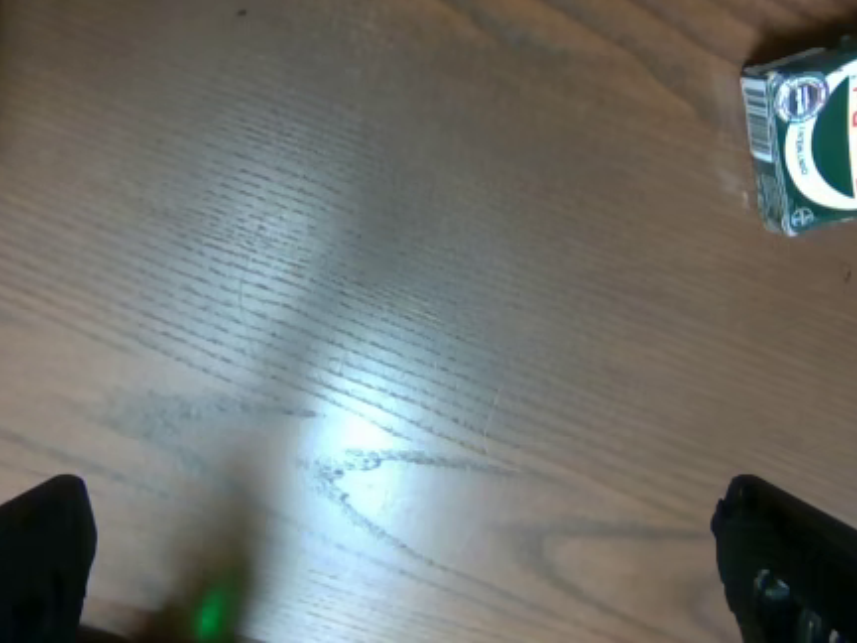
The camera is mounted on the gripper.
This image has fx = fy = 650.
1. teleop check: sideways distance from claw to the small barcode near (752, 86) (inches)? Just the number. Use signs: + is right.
5.2
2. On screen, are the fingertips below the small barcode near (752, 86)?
yes
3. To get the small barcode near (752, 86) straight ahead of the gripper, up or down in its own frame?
up
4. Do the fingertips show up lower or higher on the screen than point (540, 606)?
higher
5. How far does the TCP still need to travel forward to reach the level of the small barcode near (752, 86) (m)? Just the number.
0.174
